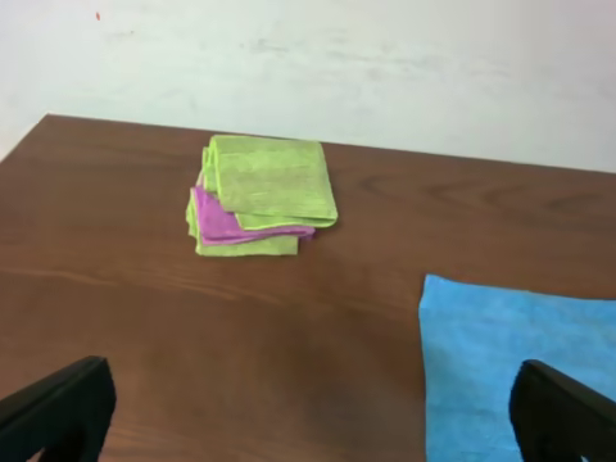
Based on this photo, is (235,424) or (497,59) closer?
(235,424)

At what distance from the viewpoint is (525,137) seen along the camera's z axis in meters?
0.726

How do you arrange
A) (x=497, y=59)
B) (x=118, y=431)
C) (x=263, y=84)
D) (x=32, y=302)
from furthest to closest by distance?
(x=263, y=84)
(x=497, y=59)
(x=32, y=302)
(x=118, y=431)

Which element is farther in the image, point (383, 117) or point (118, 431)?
point (383, 117)

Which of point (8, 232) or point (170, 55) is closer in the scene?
point (8, 232)

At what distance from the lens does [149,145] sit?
731 millimetres

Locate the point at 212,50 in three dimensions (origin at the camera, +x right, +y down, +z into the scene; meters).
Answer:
(-0.157, -0.296, 0.683)

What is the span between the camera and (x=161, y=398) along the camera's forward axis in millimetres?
444

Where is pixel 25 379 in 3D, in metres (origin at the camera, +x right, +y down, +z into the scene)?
(-0.310, 0.163, 0.452)

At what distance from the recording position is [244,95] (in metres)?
0.731

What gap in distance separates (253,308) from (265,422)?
138mm

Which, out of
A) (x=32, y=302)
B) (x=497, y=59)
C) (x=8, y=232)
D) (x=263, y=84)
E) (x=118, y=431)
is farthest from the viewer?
(x=263, y=84)

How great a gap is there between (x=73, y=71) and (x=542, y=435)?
0.861 metres

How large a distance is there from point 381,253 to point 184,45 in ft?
1.524

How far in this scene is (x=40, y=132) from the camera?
74.4 centimetres

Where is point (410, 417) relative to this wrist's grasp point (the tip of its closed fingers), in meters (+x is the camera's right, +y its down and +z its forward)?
(0.109, 0.164, 0.344)

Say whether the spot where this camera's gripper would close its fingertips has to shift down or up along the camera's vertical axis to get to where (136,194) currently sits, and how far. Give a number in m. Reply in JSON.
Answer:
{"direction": "up", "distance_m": 0.091}

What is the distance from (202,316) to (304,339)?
129mm

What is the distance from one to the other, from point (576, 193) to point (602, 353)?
11.89 inches

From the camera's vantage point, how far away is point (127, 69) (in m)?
0.721

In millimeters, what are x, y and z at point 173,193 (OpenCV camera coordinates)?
(-210, -59, 653)

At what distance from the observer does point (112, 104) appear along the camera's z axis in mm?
770

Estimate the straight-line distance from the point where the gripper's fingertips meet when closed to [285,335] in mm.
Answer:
414

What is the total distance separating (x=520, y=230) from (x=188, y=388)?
20.27 inches

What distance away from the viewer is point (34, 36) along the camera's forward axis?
698mm

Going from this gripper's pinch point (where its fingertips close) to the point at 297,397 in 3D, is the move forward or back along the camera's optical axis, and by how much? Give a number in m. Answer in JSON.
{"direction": "forward", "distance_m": 0.356}

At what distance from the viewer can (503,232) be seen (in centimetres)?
62.4
